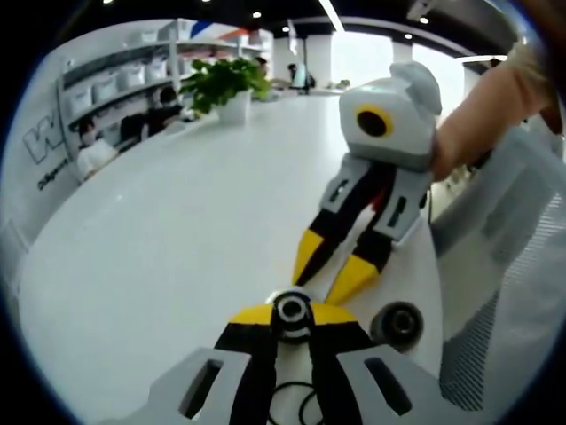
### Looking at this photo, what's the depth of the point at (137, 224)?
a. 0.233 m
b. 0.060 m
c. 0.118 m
a.

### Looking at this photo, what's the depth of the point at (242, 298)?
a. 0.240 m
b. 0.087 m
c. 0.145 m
c.

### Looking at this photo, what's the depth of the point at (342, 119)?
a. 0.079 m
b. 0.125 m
b.

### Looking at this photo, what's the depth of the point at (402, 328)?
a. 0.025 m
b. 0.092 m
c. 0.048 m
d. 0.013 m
b.

